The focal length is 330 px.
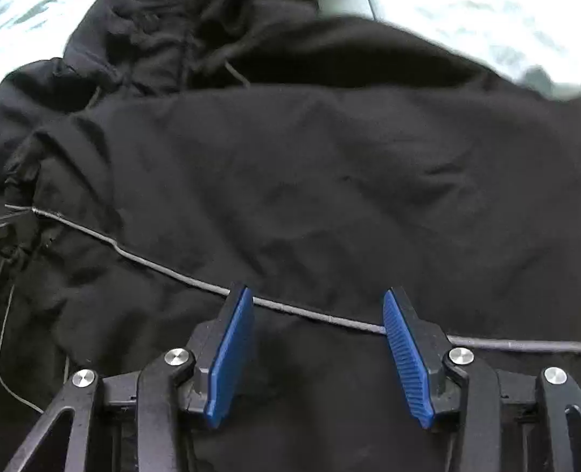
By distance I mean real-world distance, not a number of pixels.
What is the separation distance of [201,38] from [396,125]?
0.166 m

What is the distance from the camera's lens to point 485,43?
0.188 metres

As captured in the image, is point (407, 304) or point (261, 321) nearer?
point (407, 304)

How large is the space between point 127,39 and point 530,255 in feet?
1.052

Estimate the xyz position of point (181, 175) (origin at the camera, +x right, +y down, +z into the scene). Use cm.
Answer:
(-5.9, -3.1, 16.8)

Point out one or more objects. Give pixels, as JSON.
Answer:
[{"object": "loose drawcords", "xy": [1, 335]}]

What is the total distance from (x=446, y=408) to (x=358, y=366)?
68mm

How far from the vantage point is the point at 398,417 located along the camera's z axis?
116 millimetres

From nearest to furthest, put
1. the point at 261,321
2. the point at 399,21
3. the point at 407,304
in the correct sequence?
the point at 407,304, the point at 261,321, the point at 399,21

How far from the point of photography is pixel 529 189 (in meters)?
0.125

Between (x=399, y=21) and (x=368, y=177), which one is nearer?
(x=368, y=177)

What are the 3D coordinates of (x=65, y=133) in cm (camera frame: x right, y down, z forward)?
(-16.2, -6.7, 18.2)

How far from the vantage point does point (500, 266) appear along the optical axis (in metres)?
0.121

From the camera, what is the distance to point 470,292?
0.124 metres

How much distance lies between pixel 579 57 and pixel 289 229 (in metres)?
0.286

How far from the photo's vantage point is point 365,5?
0.706ft

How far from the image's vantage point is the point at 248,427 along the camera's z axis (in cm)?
12.8

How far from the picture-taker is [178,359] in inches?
3.06
